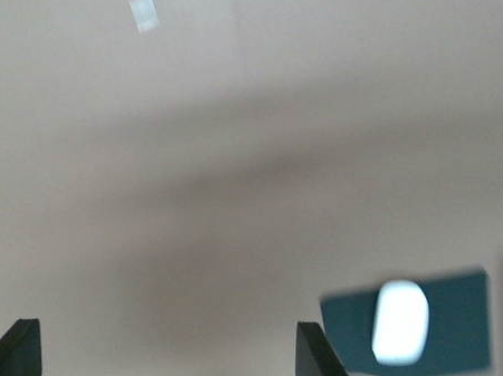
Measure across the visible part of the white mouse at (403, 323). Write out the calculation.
True span ≈ 6.8 cm
Edge pixels: (374, 320), (428, 326)
Span in pixels = √((428 - 374)² + (326 - 320)²) = 54 px
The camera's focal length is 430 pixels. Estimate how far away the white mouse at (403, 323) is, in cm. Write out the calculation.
Depth = focal length · true span / span in pixels = 430 · 6.8 / 54 = 54.1 cm
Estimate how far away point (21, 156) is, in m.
0.510
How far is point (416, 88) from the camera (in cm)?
46.6
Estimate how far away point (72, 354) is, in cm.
59.1
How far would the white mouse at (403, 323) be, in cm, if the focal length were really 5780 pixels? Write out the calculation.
Depth = focal length · true span / span in pixels = 5780 · 6.8 / 54 = 727.9 cm
